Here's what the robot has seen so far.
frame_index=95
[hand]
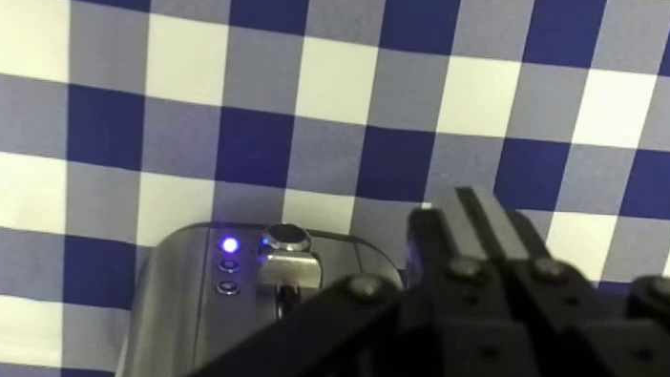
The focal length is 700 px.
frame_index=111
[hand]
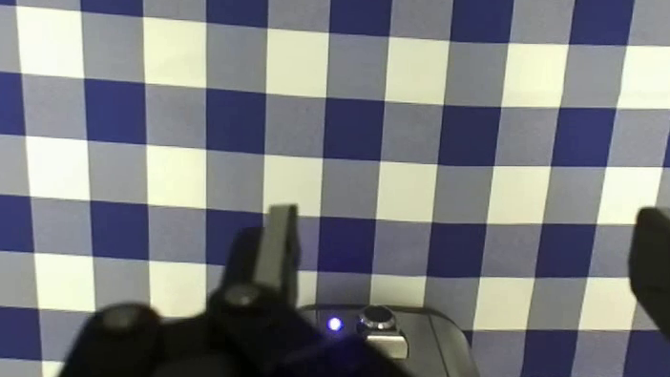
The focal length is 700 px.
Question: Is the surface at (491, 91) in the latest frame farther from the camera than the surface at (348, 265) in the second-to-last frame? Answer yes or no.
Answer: Yes.

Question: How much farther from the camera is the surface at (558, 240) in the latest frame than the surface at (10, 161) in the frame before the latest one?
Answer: 13.5 cm.

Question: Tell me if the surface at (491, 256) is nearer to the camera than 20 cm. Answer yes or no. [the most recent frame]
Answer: No.

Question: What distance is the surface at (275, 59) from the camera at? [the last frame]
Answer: Around 46.1 cm.

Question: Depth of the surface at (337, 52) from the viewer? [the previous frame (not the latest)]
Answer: Around 37.1 cm.

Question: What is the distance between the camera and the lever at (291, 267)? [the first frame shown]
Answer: Around 33.0 cm.

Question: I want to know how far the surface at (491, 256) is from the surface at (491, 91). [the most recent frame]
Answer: Around 12.3 cm.

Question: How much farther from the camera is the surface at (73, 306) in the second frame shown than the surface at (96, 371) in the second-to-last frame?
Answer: 8.7 cm.

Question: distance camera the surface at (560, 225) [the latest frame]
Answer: Around 50.7 cm.

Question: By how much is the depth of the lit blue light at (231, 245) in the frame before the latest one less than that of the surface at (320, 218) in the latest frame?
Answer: 13.8 cm.

